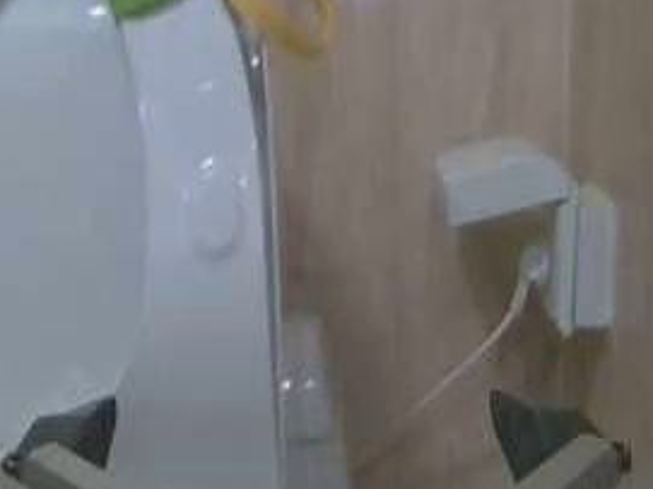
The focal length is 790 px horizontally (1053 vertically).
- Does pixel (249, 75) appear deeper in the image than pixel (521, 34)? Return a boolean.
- False
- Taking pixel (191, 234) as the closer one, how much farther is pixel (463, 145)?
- 34.3 cm
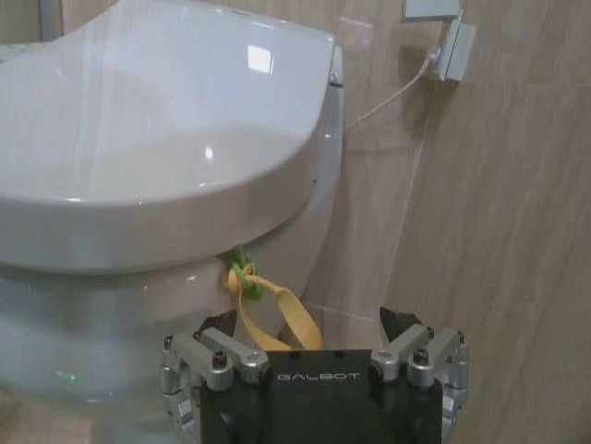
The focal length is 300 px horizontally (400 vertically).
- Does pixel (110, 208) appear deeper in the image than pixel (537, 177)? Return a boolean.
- False
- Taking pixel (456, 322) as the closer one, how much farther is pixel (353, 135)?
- 29.2 cm
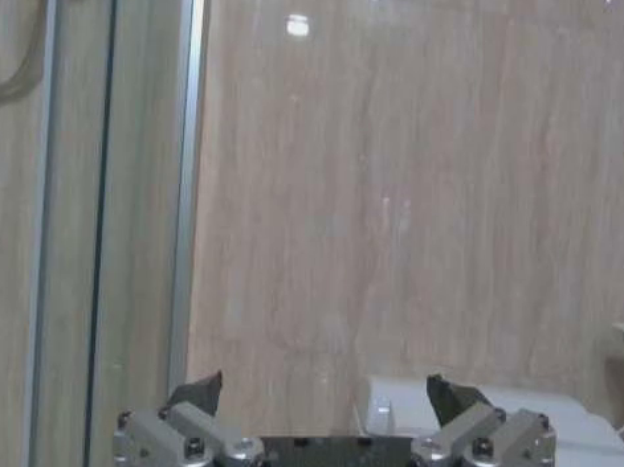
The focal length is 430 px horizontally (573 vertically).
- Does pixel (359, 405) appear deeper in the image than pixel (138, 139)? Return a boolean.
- True
